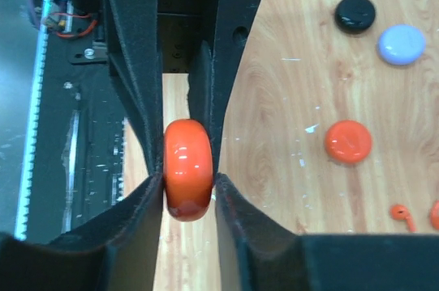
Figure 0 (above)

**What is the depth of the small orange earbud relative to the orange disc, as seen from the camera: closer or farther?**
farther

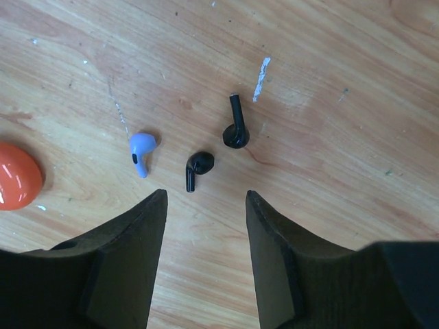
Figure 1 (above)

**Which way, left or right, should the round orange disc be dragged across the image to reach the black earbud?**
right

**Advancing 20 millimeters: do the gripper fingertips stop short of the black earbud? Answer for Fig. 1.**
yep

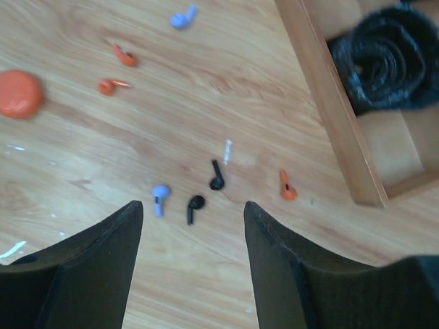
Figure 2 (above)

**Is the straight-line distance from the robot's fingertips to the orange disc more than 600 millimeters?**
nope

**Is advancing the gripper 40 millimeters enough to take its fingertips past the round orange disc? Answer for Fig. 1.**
yep

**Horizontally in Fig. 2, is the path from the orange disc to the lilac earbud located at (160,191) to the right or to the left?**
right

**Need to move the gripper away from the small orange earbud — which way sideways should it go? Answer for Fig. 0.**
left

